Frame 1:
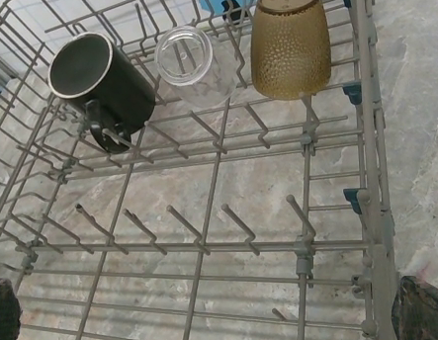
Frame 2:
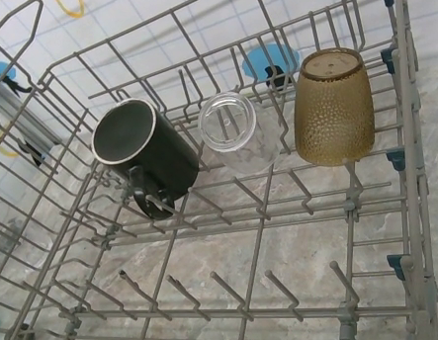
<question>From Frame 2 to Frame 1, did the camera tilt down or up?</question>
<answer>down</answer>
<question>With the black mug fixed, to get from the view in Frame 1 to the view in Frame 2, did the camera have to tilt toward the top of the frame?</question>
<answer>yes</answer>
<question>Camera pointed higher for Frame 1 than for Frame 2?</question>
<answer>no</answer>
